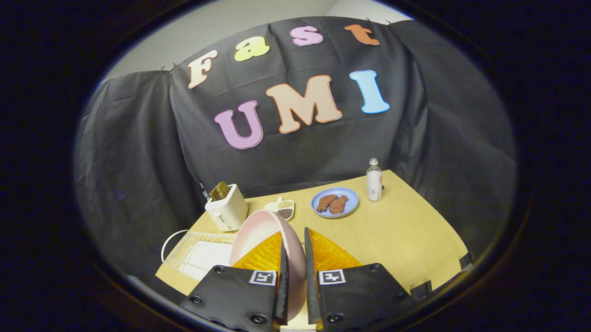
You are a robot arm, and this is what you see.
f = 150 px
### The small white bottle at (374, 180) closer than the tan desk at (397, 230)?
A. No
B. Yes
A. No

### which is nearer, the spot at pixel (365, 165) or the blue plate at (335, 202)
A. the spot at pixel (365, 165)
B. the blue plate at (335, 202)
B. the blue plate at (335, 202)

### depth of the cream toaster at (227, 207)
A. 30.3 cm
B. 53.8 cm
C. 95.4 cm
B. 53.8 cm

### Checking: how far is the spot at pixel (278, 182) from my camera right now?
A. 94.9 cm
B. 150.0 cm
A. 94.9 cm

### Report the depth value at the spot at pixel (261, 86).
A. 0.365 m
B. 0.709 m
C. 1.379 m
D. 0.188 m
B. 0.709 m

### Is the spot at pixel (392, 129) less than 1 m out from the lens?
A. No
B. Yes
B. Yes

